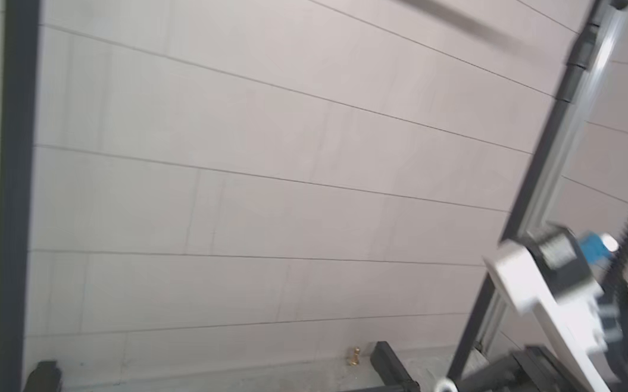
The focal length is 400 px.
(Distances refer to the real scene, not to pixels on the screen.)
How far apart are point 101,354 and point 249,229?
0.263 m

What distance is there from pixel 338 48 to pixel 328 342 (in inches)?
19.96

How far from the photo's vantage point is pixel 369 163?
0.676m

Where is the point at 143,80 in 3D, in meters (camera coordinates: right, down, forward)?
(-0.209, -0.136, 0.527)

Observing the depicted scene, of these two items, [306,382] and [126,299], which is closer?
[126,299]

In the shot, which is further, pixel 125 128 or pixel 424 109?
pixel 424 109

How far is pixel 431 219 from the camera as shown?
0.772 metres

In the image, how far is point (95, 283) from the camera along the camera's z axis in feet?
1.973

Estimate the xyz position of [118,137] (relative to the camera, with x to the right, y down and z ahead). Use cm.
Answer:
(-24.3, -7.1, 54.3)

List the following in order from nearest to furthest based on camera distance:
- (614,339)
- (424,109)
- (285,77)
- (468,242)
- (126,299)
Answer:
(614,339)
(285,77)
(126,299)
(424,109)
(468,242)

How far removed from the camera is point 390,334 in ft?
2.746

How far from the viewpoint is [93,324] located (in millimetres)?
621

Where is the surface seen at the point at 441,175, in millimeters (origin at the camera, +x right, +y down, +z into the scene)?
(248, -36, 741)

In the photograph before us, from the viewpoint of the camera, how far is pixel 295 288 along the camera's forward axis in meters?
0.715

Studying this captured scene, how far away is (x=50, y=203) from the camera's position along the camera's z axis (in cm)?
54.9

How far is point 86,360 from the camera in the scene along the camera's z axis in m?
0.625

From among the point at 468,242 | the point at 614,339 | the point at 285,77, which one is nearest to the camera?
the point at 614,339

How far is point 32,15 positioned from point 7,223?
0.477 feet

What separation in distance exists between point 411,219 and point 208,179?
0.377m

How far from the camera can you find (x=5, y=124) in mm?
315

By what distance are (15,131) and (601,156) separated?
905mm

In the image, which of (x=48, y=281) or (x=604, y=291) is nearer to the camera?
(x=604, y=291)

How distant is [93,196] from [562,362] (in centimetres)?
55.5
